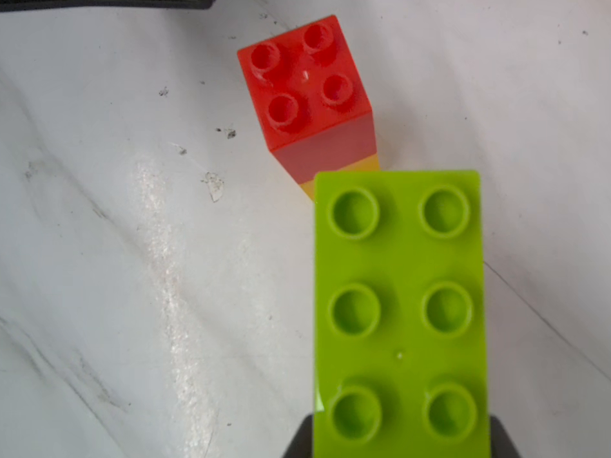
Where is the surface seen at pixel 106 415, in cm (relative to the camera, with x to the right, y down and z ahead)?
(-7.8, 7.1, 20.7)

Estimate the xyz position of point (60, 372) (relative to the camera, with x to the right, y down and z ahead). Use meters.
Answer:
(-0.099, 0.056, 0.214)

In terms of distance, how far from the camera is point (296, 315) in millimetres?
195

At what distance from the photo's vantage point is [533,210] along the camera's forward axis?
0.178 m

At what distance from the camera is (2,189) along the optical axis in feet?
0.771

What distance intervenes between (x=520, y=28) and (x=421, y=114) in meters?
0.066

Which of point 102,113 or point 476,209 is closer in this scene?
point 476,209

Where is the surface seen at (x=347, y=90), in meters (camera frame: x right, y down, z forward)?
(0.013, -0.037, 0.122)

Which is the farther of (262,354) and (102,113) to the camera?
(102,113)

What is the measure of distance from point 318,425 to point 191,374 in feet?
0.435

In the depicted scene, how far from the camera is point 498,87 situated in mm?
190

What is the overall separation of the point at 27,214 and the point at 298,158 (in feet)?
0.502

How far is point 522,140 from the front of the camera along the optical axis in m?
0.184

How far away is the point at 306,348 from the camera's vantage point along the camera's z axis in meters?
0.192

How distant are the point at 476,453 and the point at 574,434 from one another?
5.01 inches

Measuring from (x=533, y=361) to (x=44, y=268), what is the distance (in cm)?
21.8

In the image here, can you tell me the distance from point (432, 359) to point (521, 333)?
0.121 meters

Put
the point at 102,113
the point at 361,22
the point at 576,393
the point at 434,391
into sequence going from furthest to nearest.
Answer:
the point at 102,113 → the point at 361,22 → the point at 576,393 → the point at 434,391

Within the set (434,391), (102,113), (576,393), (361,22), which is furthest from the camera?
(102,113)

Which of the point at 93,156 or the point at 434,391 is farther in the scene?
the point at 93,156

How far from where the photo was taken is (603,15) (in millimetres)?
184

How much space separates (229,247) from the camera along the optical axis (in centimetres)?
20.6

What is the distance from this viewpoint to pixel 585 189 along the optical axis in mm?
174
